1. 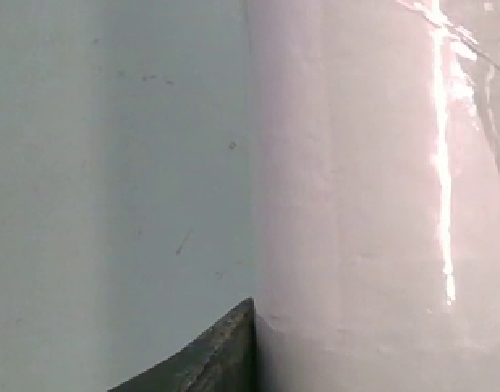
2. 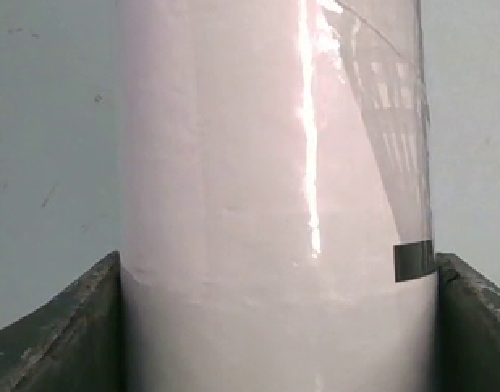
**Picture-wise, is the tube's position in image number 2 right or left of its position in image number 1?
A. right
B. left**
B

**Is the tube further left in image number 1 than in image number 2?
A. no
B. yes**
A

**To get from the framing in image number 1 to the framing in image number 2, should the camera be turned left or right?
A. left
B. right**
B

